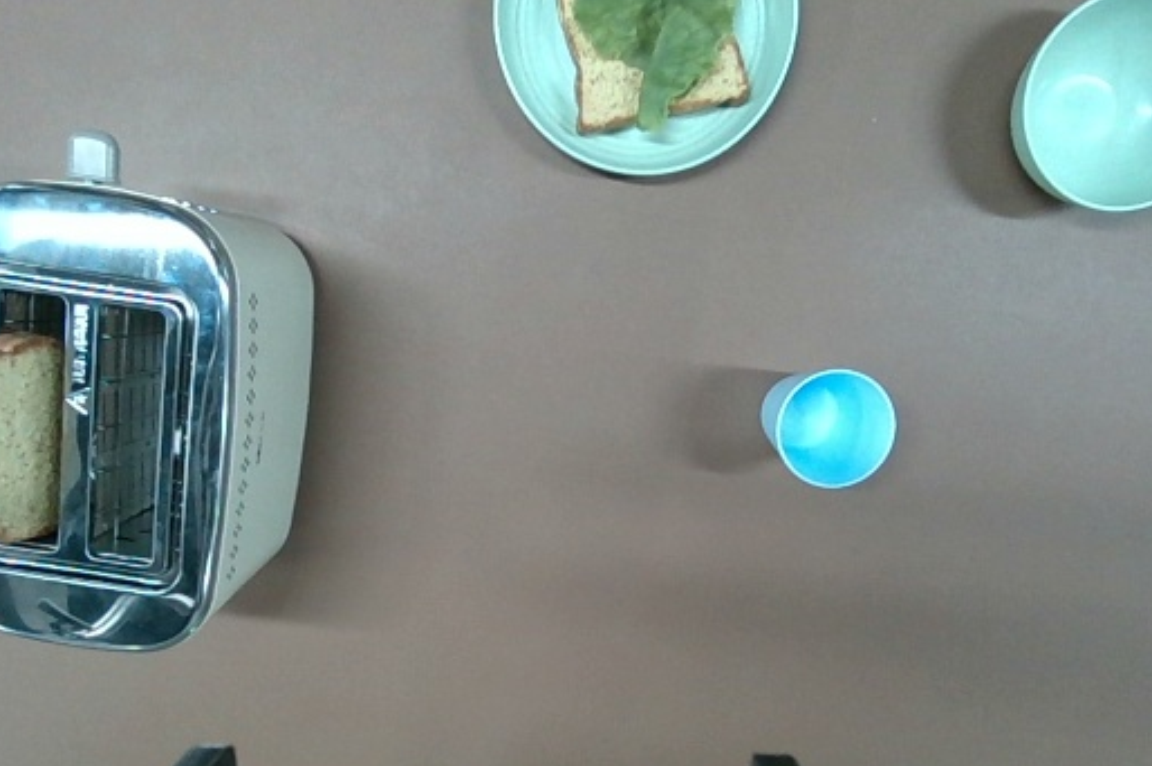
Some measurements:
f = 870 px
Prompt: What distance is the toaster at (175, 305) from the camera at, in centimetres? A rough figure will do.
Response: about 44cm

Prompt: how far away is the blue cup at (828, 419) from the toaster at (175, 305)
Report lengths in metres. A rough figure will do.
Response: about 0.43m

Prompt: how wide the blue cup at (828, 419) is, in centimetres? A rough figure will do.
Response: about 8cm

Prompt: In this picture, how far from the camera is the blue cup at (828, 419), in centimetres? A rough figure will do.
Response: about 62cm

